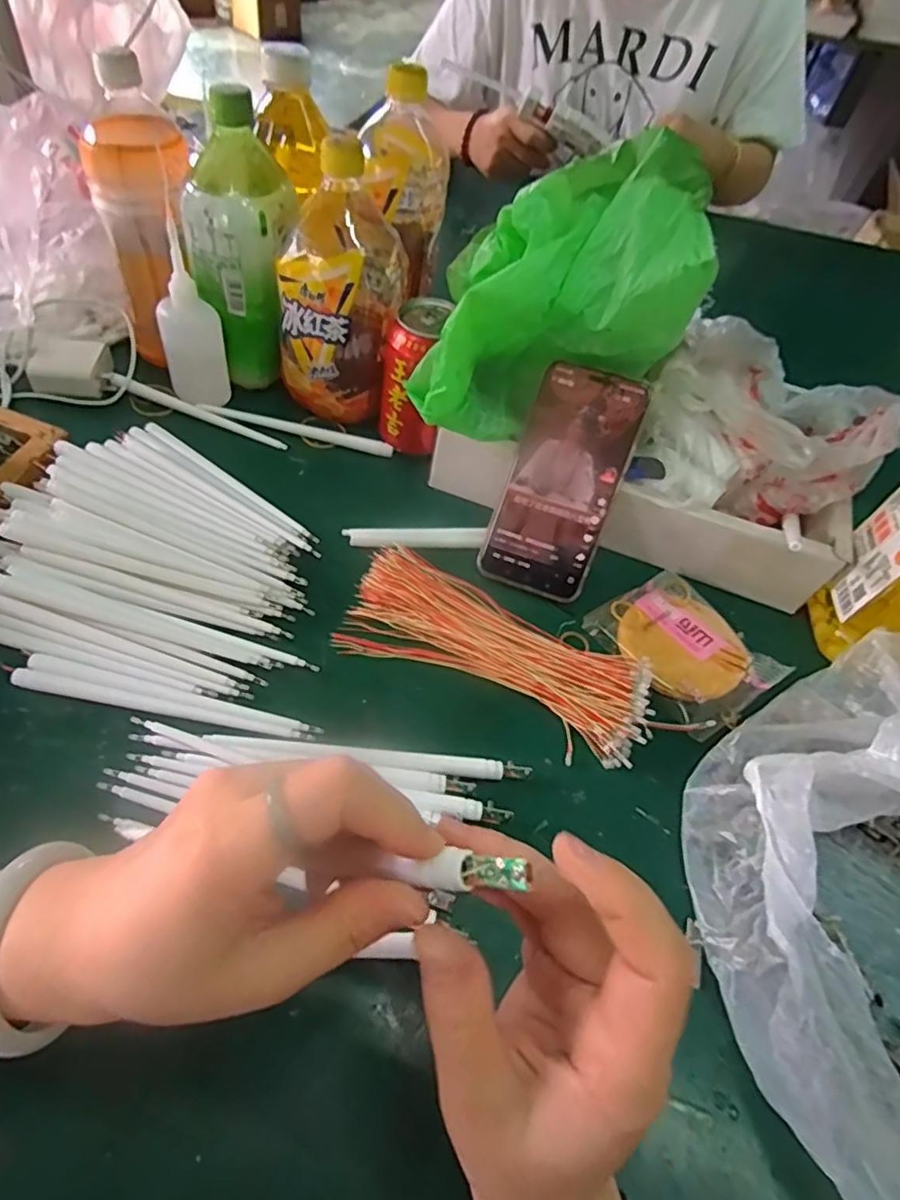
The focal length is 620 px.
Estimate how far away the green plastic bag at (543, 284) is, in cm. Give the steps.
Edges: (405, 385), (714, 240)
Real size across the line of sight ≈ 22.4 cm
Size in pixels = √((714 − 405)² + (385 − 240)²) = 341 px
Depth = focal length × real size / size in pixels = 620 × 22.4 / 341 = 40.7 cm
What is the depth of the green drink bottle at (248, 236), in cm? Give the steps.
Edges: (217, 84), (263, 389)
Real size across the line of sight ≈ 24.9 cm
Size in pixels = √((263 − 217)² + (389 − 84)²) = 308 px
Depth = focal length × real size / size in pixels = 620 × 24.9 / 308 = 50.1 cm
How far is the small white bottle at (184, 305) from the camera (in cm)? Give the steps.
Edges: (159, 151), (218, 406)
Real size across the line of sight ≈ 21.3 cm
Size in pixels = √((218 − 159)² + (406 − 151)²) = 262 px
Depth = focal length × real size / size in pixels = 620 × 21.3 / 262 = 50.4 cm
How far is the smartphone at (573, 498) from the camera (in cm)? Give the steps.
Edges: (604, 373), (523, 590)
Real size across the line of sight ≈ 16.7 cm
Size in pixels = √((604 − 523)² + (590 − 373)²) = 232 px
Depth = focal length × real size / size in pixels = 620 × 16.7 / 232 = 44.6 cm
